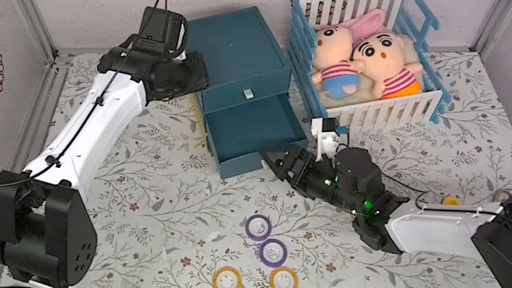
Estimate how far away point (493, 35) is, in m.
1.219
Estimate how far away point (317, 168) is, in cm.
78.6
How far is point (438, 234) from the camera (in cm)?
58.5
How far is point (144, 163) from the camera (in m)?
1.019
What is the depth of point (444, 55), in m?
1.237
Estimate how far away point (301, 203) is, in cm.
95.6
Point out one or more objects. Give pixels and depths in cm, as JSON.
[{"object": "plush doll orange striped shirt", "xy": [381, 57], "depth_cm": 102.6}, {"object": "plush doll blue striped shirt", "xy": [342, 81], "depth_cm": 103.4}]
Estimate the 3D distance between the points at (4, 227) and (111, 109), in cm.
17.1
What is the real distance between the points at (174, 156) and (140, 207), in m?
0.139
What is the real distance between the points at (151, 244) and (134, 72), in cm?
44.4
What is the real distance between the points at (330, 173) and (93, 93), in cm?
41.6
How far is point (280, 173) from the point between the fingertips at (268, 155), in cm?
9.5
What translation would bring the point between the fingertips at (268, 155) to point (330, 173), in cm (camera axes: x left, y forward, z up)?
-10.0, -9.2, -1.9
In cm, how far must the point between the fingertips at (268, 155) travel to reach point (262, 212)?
15.1
